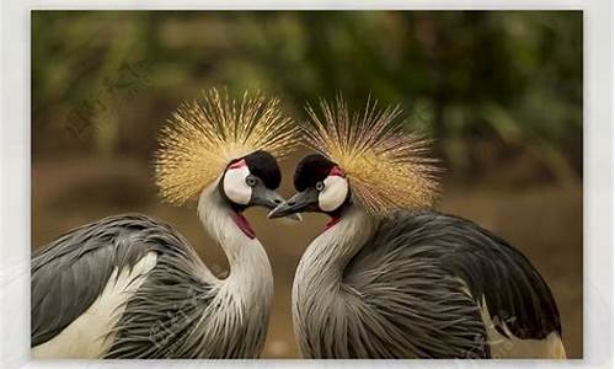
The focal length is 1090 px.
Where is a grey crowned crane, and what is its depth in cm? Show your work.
Pixel: (402, 257)
Endpoints: (304, 159), (565, 356)
Apparent size = √((565 − 304)² + (356 − 159)²) = 327 px
Real size ≈ 46.0 cm
Distance from the camera = focal length × real size / apparent size = 1090 × 46.0 / 327 = 153.3 cm
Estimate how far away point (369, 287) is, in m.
1.53
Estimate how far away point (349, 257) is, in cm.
153.4
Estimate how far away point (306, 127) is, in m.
1.54
